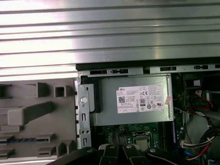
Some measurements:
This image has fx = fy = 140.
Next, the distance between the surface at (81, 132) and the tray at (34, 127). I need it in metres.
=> approximately 0.232 m
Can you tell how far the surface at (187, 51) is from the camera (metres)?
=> approximately 0.391 m
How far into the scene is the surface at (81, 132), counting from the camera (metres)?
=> approximately 0.207 m
